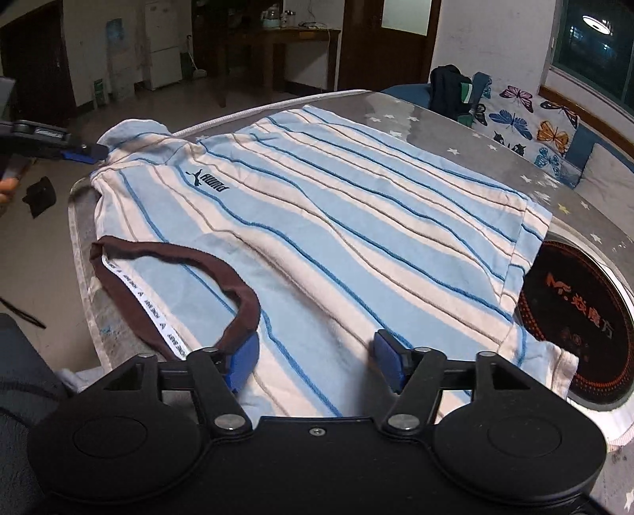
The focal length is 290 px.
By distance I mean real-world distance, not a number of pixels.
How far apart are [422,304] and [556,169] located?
1.710 metres

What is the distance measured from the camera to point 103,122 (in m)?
2.525

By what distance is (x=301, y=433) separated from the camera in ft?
0.182

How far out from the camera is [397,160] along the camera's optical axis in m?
0.368

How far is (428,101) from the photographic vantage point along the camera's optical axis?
1.223 m

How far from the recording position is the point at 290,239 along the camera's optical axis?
0.240m

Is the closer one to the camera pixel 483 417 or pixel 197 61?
pixel 483 417

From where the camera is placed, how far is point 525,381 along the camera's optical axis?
66 mm

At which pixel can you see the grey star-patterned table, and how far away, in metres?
[443, 122], 0.544 metres

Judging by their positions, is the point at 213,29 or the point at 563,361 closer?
the point at 563,361

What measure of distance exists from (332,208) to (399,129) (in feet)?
0.990

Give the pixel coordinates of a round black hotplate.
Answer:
[575, 317]

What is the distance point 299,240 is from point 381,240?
0.069 m

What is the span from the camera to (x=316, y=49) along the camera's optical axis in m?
2.294

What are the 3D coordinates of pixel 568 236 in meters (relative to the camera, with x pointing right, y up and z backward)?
(0.356, 0.042, -0.312)

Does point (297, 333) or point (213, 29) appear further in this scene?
point (213, 29)

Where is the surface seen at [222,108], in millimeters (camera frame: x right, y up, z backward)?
(-905, 1502, -2455)

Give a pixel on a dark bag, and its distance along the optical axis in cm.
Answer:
(448, 91), 114.0 cm

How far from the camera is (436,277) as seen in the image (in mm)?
219

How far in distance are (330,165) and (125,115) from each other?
3543mm
